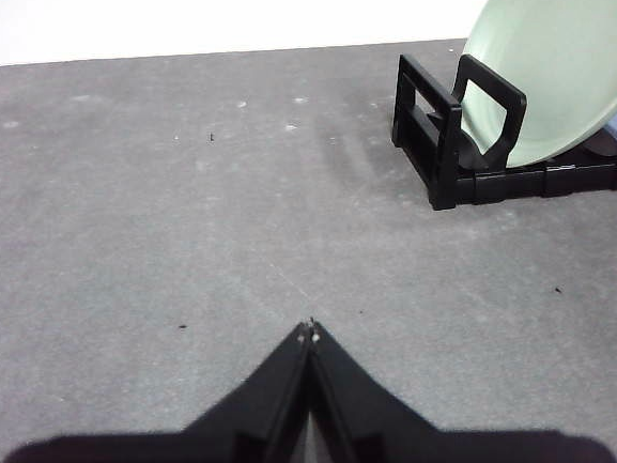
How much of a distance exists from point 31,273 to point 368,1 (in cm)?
57.1

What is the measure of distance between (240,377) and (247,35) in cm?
56.8

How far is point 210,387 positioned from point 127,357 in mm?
50

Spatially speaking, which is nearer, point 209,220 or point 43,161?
point 209,220

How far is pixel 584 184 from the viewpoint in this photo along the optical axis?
365 millimetres

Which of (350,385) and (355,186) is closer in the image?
(350,385)

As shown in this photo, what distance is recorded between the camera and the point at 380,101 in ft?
1.74

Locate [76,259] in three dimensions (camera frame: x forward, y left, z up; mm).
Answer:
(318, 152, -18)

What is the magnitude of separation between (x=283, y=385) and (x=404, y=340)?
176mm

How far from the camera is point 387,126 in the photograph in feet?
1.57

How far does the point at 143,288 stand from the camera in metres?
0.29

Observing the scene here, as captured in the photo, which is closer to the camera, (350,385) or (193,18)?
(350,385)

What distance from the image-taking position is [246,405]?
0.282ft

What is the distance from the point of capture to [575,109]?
1.100 ft

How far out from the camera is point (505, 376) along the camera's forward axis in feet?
0.78

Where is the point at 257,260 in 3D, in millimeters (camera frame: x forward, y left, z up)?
(314, 33, -19)

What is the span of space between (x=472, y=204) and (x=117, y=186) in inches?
10.92

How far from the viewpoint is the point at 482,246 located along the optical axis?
0.32 m

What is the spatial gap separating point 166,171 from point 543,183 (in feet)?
0.98

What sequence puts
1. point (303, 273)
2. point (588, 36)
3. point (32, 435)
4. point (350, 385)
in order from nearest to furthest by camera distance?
1. point (350, 385)
2. point (32, 435)
3. point (303, 273)
4. point (588, 36)

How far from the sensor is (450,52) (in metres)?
0.66

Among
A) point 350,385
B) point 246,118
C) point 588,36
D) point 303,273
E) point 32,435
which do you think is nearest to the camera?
point 350,385

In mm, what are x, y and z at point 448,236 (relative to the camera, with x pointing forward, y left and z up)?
(329, -95, -4)
